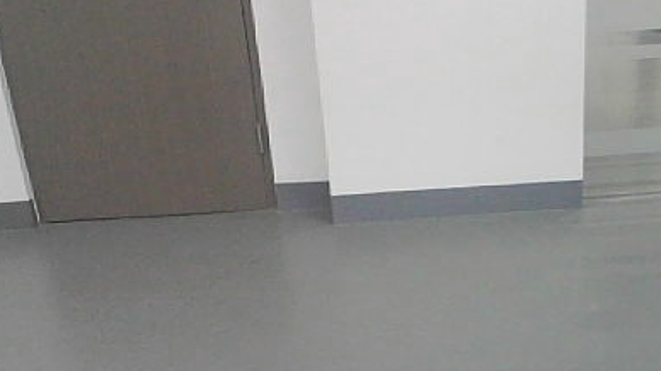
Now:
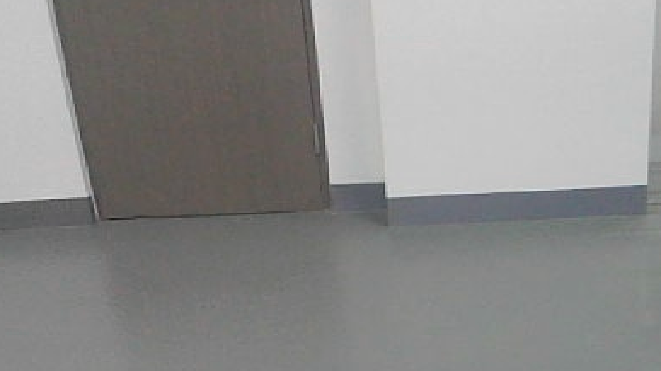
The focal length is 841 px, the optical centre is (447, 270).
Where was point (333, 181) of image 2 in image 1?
[277, 180]
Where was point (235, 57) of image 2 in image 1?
[177, 58]
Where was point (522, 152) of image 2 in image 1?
[462, 149]
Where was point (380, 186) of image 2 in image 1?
[324, 184]
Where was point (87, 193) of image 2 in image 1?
[28, 196]
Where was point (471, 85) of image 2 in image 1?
[411, 85]
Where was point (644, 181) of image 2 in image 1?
[580, 176]
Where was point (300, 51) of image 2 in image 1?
[242, 53]
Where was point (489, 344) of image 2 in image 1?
[431, 332]
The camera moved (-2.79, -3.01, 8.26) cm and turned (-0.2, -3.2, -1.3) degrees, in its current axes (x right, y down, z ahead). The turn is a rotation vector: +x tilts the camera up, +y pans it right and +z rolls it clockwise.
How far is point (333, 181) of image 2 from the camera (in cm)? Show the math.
Same point in image 1: (277, 180)
Lens distortion: small
Corrected for the turn = (277, 180) rotated by (0.2, 3.2, 1.3) degrees = (327, 175)
Parallax in x = 327 - 333 = -6 px, too small to triangulate
Depth by eye ≈ 326.6 cm
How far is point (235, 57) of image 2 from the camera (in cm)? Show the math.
Same point in image 1: (177, 58)
Lens distortion: small
Corrected for the turn = (177, 58) rotated by (0.2, 3.2, 1.3) degrees = (233, 53)
Parallax in y = 53 - 57 = -4 px, too small to triangulate
Depth by eye ≈ 308.8 cm
